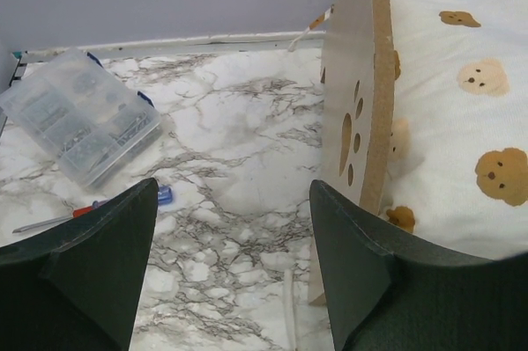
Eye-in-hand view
To reach the headboard at pixel (358,87), the hand has to go right.
In the pointing direction, the distance still to close between the jaws and the headboard at pixel (358,87) is 4.6 in.
